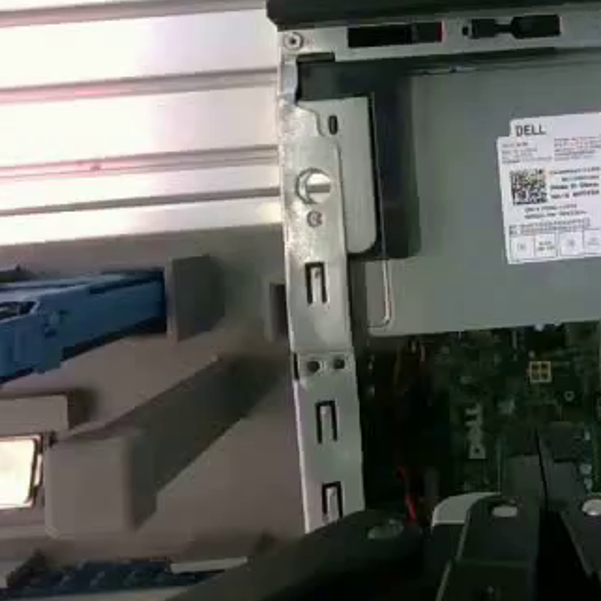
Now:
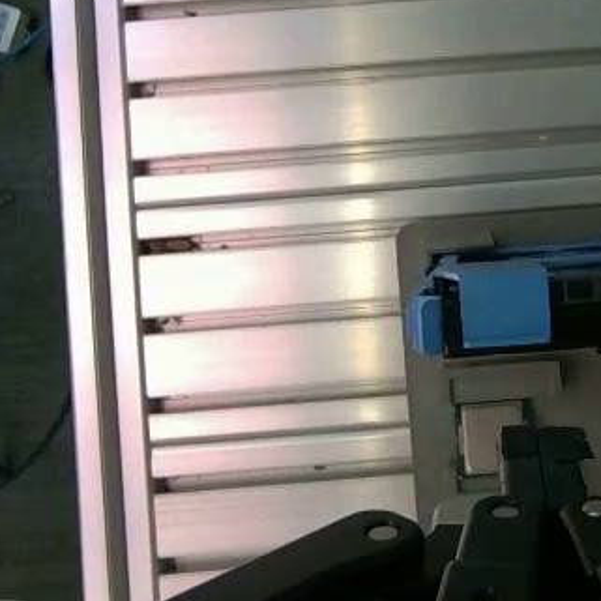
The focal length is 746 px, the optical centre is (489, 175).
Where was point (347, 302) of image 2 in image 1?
out of view
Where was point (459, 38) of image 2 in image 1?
[4, 68]
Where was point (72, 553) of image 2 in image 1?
out of view
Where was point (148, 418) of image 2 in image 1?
out of view
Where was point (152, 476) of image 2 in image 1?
out of view
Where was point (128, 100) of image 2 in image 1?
out of view
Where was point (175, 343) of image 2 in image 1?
out of view
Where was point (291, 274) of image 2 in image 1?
out of view
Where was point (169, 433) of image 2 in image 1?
out of view
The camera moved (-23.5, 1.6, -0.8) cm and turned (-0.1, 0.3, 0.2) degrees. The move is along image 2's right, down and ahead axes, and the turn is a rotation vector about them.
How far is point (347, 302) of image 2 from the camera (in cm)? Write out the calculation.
Same point in image 1: out of view, so can't triangulate
Estimated depth ≈ 37.6 cm
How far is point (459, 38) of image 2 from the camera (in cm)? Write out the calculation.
Same point in image 1: (4, 68)
Lens distortion: too large to triangulate
Estimated depth ≈ 38.4 cm
